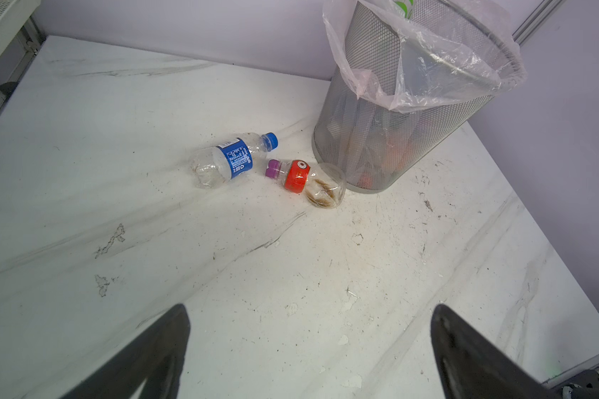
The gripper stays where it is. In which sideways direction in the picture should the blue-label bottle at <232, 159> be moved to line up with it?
right

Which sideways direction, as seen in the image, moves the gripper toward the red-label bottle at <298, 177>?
left

